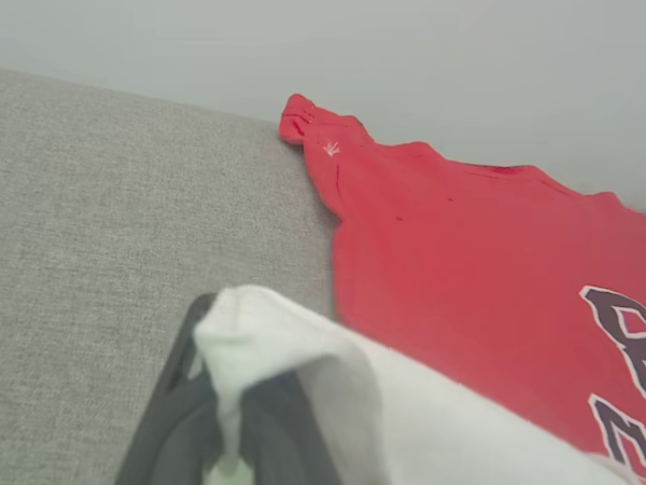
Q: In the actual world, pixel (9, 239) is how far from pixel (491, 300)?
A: My estimate is 208 mm.
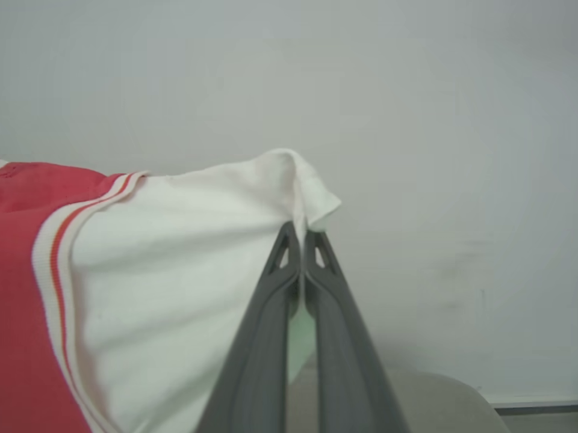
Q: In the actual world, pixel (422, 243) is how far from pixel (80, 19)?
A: My estimate is 573 mm.
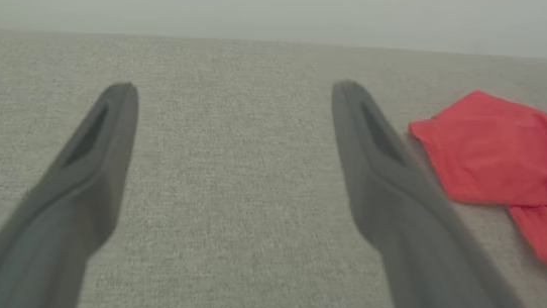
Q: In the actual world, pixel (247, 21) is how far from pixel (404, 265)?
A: My estimate is 561 mm.
